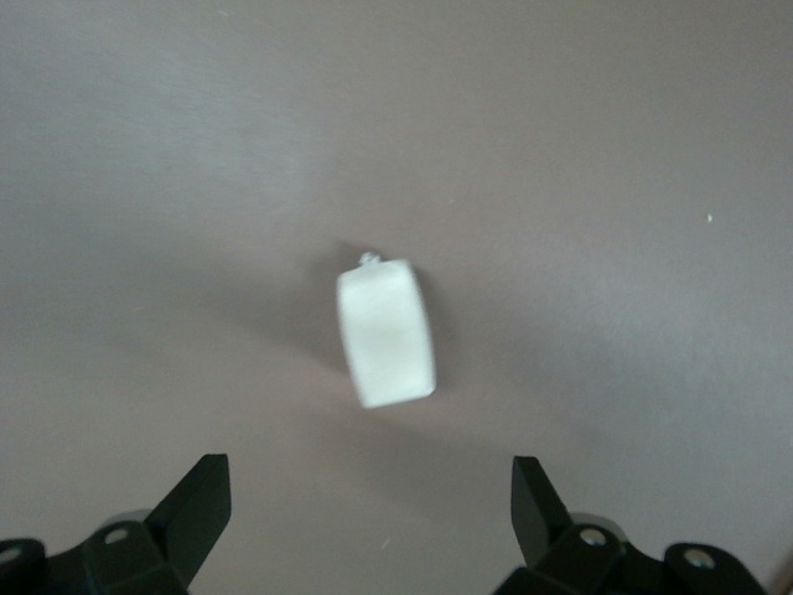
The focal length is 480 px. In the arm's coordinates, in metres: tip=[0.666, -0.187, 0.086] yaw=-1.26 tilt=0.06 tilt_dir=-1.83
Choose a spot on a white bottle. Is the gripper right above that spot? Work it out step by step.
White bottle: pixel (387, 332)
Going straight down, the gripper lands at: (372, 398)
Gap right in the image ~ 0.008 m
Gap up in the image ~ 0.042 m
Image right, in the arm's axes = (cos(yaw), sin(yaw)) = (cos(-1.26), sin(-1.26)) = (0.306, -0.952)
Image up, in the arm's axes = (-sin(yaw), cos(yaw)) = (0.952, 0.306)
Move = gap right * image right + gap up * image up = 0.008 * (0.306, -0.952) + 0.042 * (0.952, 0.306) = (0.042, 0.005) m
Target = tip + move = (0.666, -0.187) + (0.042, 0.005) = (0.708, -0.182) m
Distance to move = sqrt(0.042**2 + 0.005**2) = 0.042 m
Lined up (within 0.02 m)? 0.042 >= 0.02, so no
